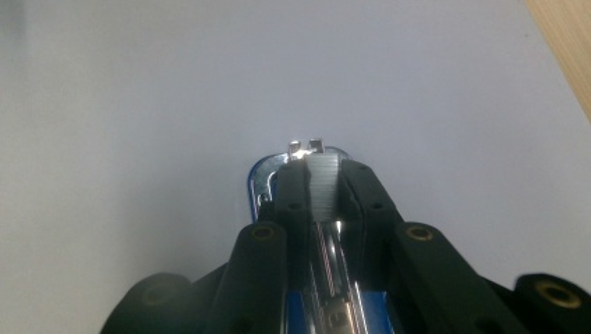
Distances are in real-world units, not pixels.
- Please give distance of the spot at (59, 247) from the spot at (109, 128).
- Approximately 6.6 cm.
- Out of the spot at (535, 139) and the spot at (59, 247), which one is the farther away?
- The spot at (535, 139).
- Could you estimate how far the spot at (226, 70) is from the camera?
- Approximately 18.2 cm.
